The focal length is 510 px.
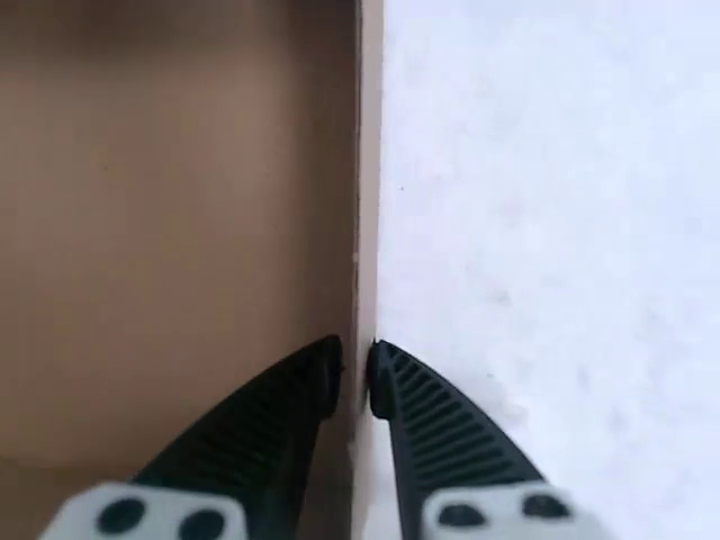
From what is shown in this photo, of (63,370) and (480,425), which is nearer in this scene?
(480,425)

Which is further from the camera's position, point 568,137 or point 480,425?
point 568,137

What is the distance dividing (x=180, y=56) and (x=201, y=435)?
0.107 m

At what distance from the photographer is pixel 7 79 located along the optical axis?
15.0 cm

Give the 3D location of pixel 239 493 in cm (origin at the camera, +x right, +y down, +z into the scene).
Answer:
(-2.0, 3.5, 8.0)

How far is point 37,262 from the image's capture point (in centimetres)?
15.8

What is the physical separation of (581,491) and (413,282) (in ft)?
0.254

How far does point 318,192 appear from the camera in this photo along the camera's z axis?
5.59 inches

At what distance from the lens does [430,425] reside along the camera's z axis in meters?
0.097

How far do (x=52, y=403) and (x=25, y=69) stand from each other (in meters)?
0.104

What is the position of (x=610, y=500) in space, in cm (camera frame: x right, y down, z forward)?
(7.0, 6.6, 14.7)

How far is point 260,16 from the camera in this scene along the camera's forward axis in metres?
0.139

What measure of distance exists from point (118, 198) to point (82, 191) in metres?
0.012

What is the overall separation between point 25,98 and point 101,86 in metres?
0.025

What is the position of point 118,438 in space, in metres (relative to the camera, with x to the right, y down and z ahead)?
(-0.079, 0.053, 0.161)

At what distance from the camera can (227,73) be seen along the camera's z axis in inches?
5.59

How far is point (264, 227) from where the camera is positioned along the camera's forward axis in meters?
0.145

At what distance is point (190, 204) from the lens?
14.8 cm

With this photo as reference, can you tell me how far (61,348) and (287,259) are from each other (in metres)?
0.081

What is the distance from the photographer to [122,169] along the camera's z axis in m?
0.150
